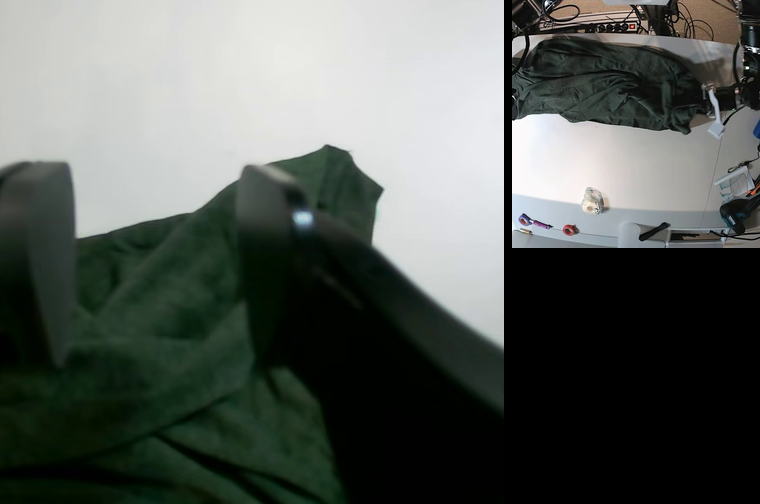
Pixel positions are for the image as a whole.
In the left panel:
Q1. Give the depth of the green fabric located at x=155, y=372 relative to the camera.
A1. 19.6 centimetres

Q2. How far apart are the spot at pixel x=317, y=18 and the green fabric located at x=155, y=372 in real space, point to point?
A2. 20.0 centimetres

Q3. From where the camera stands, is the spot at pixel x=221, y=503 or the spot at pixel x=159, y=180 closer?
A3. the spot at pixel x=221, y=503

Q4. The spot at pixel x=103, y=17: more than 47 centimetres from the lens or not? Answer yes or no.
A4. no

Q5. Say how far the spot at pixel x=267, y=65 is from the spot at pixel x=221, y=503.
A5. 20.8 centimetres

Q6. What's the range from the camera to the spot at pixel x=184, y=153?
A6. 24.4 centimetres

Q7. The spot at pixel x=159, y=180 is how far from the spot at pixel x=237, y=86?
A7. 6.5 centimetres

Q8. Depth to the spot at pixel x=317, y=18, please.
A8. 26.0 centimetres

